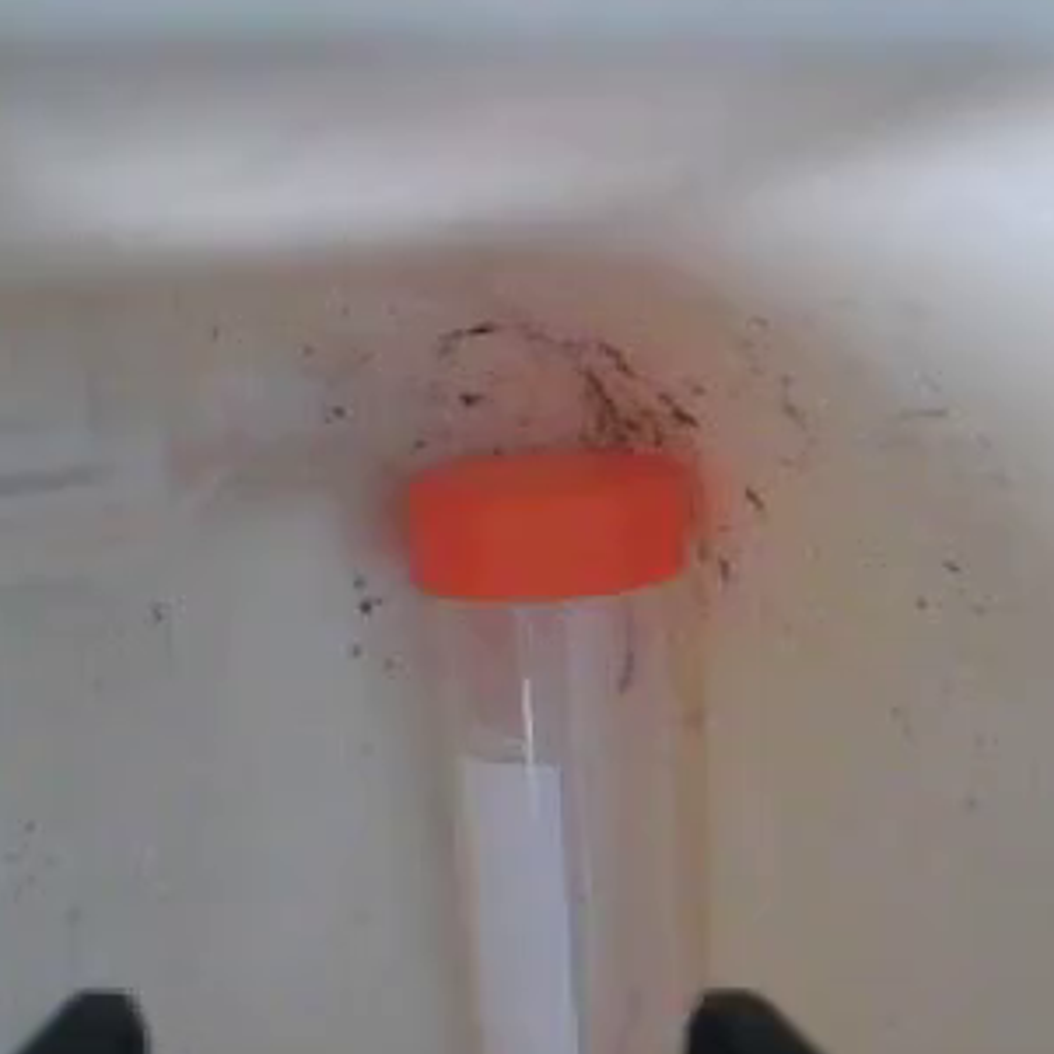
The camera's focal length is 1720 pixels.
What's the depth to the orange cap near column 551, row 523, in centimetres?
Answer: 20.4 cm.
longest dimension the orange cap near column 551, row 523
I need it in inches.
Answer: 1.4 in.
